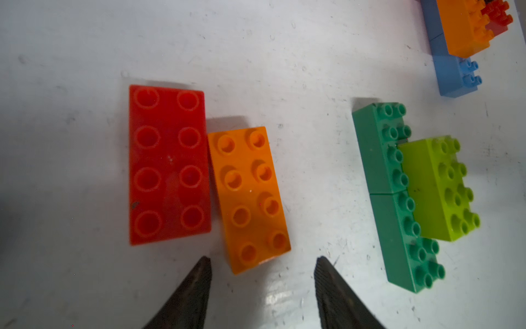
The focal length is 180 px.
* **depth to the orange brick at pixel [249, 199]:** 3.6 inches
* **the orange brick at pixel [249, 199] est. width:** 1.2 inches
